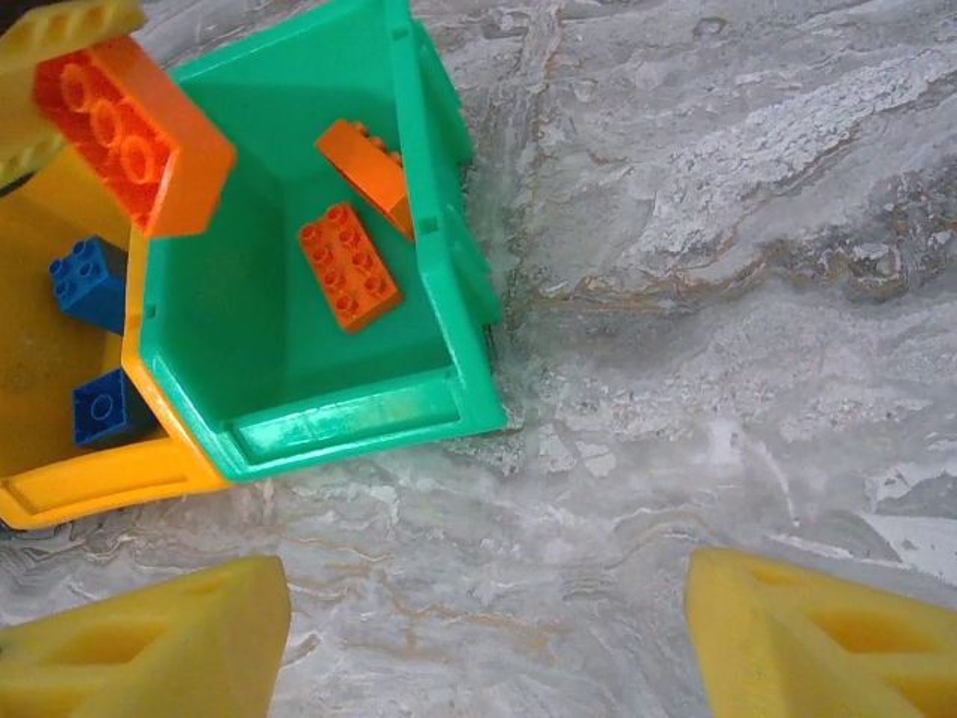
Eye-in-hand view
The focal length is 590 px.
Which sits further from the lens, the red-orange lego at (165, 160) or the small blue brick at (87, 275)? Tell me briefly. The small blue brick is the more distant one.
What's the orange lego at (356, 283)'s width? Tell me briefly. It's about 30mm across.
